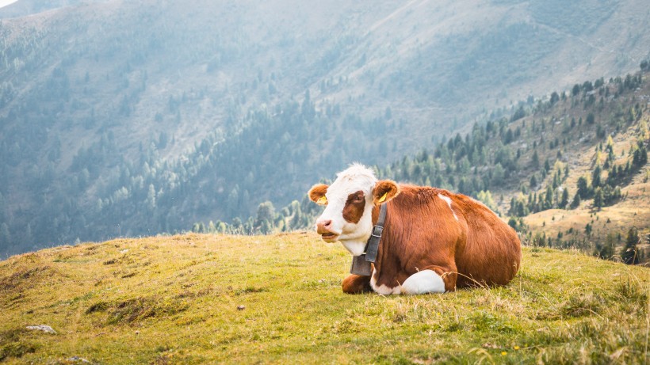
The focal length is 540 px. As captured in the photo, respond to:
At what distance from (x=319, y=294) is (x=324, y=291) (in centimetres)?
41

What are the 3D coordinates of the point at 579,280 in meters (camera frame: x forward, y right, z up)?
(13.37, 6.36, -2.45)

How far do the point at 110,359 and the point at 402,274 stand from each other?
237 inches

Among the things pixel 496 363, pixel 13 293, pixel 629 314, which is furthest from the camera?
pixel 13 293

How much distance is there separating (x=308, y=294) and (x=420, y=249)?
3.06 metres

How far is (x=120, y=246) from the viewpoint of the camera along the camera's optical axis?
26.8m

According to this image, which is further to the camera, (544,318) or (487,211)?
(487,211)

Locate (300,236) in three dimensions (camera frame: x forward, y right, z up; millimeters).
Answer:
(27000, -1220, -2719)

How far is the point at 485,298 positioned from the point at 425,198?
10.8ft

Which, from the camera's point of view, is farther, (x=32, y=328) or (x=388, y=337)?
(x=32, y=328)

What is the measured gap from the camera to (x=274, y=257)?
66.0 feet

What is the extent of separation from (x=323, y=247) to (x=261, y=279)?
274 inches

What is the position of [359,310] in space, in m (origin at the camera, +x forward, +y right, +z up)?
(10.30, 0.66, -2.47)

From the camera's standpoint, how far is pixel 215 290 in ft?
47.9

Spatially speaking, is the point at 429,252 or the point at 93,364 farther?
the point at 429,252

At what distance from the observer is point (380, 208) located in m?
12.1

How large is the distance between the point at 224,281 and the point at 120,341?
5.15 metres

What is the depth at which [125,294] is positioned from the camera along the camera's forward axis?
16328 millimetres

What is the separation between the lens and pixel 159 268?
66.1 feet

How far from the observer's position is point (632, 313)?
7641mm

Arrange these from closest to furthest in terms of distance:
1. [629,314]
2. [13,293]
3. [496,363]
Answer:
[496,363] → [629,314] → [13,293]

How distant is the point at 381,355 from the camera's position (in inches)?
286

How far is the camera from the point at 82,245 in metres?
28.3
